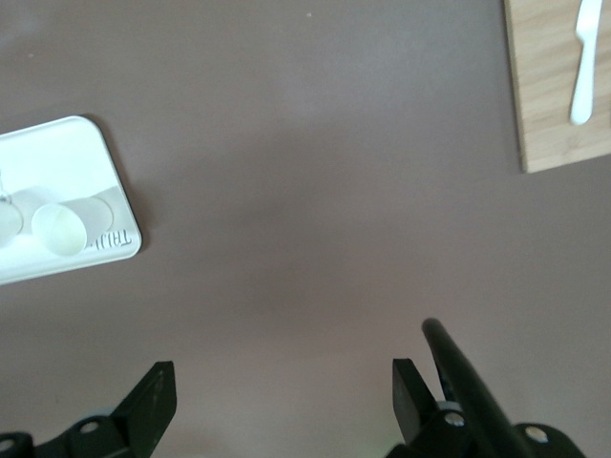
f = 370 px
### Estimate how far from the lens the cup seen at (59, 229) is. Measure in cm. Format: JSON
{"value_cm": 50.3}

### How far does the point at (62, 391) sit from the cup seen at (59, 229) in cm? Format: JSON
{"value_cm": 37.9}

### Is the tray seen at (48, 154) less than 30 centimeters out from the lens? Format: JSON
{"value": false}

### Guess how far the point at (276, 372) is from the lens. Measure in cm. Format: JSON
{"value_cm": 63.5}

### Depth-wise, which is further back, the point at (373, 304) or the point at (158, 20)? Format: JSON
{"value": "point at (373, 304)"}

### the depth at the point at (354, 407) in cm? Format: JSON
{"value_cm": 64.7}

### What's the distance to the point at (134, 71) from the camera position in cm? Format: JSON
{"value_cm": 49.5}

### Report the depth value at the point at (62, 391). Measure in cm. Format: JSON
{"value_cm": 69.0}

